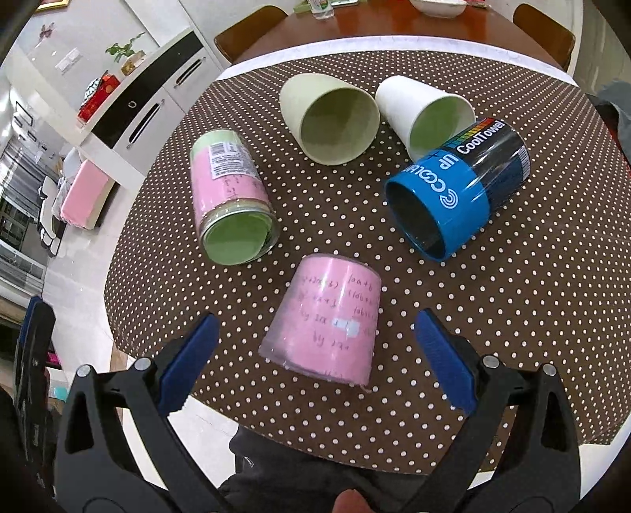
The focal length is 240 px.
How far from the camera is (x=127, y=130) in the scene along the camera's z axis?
78.6cm

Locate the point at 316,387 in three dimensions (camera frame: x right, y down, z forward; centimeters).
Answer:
(-0.1, 11.0, 16.4)

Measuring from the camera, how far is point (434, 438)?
121 mm

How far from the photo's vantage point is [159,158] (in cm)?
38.0

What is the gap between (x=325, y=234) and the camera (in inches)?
8.41

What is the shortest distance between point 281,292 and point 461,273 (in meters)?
0.15

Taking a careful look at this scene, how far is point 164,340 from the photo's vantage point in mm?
221

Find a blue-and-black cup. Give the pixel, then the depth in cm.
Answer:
(458, 190), 12.4 cm

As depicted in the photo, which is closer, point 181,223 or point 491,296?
point 491,296

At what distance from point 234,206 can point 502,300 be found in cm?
21.8

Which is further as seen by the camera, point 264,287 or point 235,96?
point 235,96

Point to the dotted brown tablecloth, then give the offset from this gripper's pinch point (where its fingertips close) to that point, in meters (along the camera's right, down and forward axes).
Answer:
(513, 316), offset (0.150, 0.019, 0.008)

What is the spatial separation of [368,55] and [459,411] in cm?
49.1

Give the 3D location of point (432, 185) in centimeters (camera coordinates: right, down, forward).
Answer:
(6.7, -3.5, 12.9)

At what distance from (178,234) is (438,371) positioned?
0.31 m

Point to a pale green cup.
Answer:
(331, 118)

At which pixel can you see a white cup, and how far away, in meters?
(426, 115), 0.167 meters

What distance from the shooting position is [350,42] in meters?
0.36

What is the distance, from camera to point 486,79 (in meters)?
0.23

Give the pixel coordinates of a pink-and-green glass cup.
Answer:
(229, 193)

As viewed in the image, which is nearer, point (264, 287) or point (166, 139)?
point (264, 287)

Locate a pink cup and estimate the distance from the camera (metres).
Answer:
(327, 320), 0.124 metres

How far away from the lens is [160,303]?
243 mm
